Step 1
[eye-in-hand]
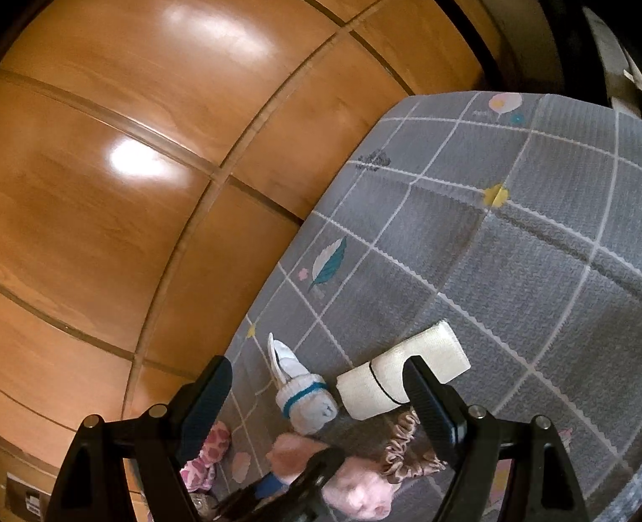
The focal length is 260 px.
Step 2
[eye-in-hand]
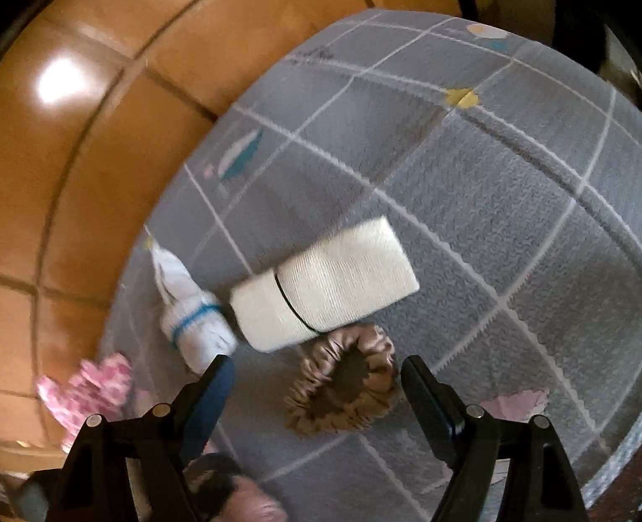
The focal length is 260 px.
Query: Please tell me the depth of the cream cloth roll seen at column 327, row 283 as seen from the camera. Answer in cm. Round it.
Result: 13 centimetres
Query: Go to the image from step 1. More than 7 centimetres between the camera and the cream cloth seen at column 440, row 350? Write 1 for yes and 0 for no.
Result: 1
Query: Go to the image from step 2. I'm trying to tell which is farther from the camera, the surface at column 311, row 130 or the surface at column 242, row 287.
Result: the surface at column 311, row 130
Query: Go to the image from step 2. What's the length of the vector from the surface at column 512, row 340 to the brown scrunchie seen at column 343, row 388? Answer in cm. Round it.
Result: 10 centimetres
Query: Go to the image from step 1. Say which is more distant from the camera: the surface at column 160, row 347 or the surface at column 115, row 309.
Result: the surface at column 160, row 347
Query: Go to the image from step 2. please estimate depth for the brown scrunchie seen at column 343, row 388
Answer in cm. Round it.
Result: 13 centimetres
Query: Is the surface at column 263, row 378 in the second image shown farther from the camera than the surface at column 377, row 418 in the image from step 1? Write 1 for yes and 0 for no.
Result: 0
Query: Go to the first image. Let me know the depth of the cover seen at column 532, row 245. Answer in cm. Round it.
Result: 15 centimetres
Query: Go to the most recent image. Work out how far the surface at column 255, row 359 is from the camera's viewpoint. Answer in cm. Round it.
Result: 17 centimetres
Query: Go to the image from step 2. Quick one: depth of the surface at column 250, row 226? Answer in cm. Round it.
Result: 21 centimetres
